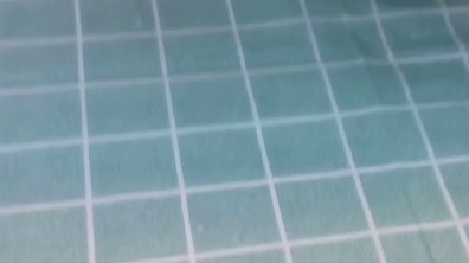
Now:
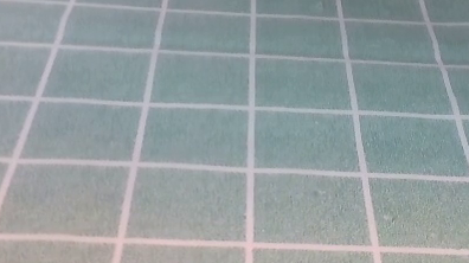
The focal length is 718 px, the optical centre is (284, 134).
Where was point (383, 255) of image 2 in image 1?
[197, 261]
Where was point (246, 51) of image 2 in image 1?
[76, 80]
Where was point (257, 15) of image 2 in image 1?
[83, 39]
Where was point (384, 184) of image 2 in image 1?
[198, 197]
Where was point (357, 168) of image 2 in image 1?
[176, 186]
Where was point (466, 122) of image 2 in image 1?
[264, 127]
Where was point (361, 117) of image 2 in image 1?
[179, 135]
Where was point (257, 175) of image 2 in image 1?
[95, 206]
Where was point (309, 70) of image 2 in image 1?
[133, 93]
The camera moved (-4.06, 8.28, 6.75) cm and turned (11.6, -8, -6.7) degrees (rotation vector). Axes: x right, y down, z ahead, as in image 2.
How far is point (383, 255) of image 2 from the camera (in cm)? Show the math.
Match in image 1: (197, 261)
Lens distortion: small
With the camera's turn undone = (197, 261) rotated by (-11.6, 8, 6.7) degrees = (272, 411)
Shift in y = 411 - 255 = 156 px
Pixels from centre = 411 - 134 = 277 px
Depth = (focal length × move down - pixels from centre × move ahead) / shift = (718 × 8.28 - 277 × 6.75) / 156 = (5945.04 - 1869.75) / 156 = 4075.29 / 156 = 26.1 cm
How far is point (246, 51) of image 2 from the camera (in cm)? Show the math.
Match in image 1: (76, 80)
Lens distortion: small
With the camera's turn undone = (76, 80) rotated by (-11.6, 8, 6.7) degrees = (180, 208)
Shift in y = 208 - 51 = 157 px
Pixels from centre = 208 - 134 = 74 px
Depth = (focal length × move down - pixels from centre × move ahead) / shift = (718 × 8.28 - 74 × 6.75) / 157 = (5945.04 - 499.5) / 157 = 5445.54 / 157 = 34.7 cm
